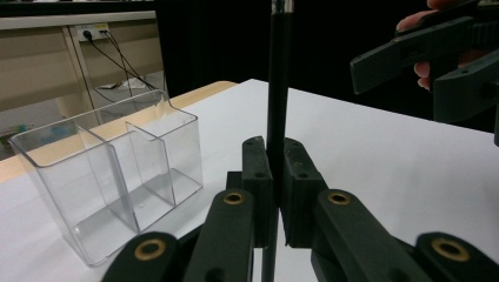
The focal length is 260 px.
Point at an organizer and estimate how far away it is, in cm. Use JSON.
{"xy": [111, 160], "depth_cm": 18.0}
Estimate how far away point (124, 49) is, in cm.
151.6
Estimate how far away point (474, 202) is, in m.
0.28
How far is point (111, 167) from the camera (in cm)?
18.2
